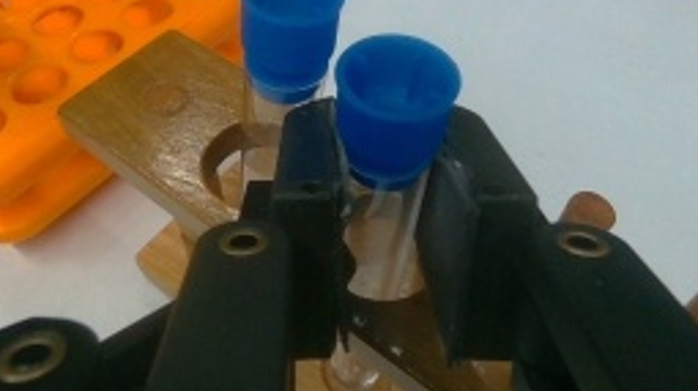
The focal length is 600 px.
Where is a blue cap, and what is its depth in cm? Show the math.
Pixel: (398, 77)
Edge pixels: (398, 36), (398, 187)
Size in the image = 187 - 36 = 151 px
Actual size ≈ 2.1 cm
Depth = focal length × actual size / size in the image = 600 × 2.1 / 151 = 8.3 cm
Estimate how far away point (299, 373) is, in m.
0.160
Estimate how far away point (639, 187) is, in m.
0.214
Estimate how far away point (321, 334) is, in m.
0.081
